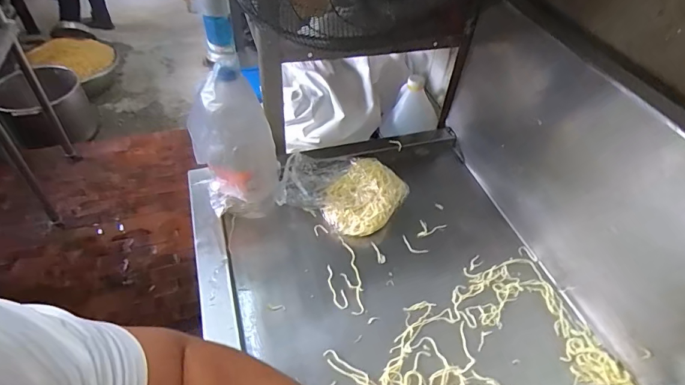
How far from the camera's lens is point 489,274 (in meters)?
0.752

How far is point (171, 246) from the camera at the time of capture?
67.88 inches

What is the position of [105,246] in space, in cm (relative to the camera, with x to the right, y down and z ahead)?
(-97.6, 22.4, 171.6)

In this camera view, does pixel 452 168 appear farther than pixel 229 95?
Yes

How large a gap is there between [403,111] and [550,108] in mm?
390

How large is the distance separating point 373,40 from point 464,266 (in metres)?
0.457

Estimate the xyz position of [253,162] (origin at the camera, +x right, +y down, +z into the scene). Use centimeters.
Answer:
(-15.3, -5.1, 71.6)

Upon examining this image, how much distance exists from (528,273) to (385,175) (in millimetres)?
321

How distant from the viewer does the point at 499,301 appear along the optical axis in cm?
72.2

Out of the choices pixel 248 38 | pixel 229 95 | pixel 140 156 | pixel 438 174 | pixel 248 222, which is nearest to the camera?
pixel 229 95

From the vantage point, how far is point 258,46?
80.6 cm

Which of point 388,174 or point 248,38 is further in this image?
point 248,38

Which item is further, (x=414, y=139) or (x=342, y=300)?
(x=414, y=139)

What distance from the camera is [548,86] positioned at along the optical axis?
1012 millimetres

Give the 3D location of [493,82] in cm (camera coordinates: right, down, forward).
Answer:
(35.2, -25.6, 96.5)

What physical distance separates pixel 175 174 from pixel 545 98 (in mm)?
1652

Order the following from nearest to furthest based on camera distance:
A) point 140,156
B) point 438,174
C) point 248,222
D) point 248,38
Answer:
point 248,222 < point 438,174 < point 248,38 < point 140,156

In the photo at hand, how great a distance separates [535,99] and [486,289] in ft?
1.811

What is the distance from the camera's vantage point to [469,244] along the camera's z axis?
80.1 centimetres

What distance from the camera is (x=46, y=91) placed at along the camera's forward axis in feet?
6.891

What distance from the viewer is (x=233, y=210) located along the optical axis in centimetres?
78.4

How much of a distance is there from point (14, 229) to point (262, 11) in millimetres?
1741

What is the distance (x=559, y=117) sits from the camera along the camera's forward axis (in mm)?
1084
